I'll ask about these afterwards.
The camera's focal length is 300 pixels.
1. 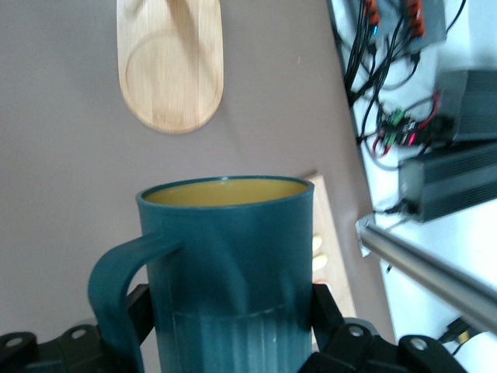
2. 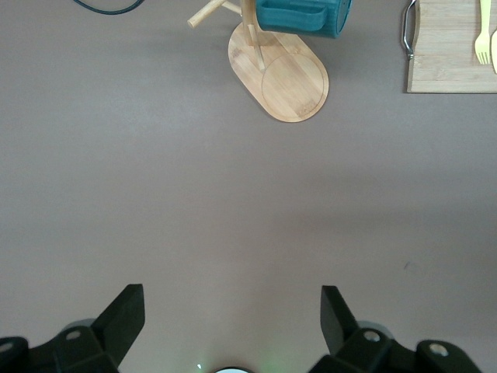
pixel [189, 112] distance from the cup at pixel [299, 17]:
322 millimetres
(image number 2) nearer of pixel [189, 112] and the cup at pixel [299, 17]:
the cup at pixel [299, 17]
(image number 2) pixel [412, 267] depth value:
646 millimetres
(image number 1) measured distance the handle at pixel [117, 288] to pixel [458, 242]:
796 millimetres
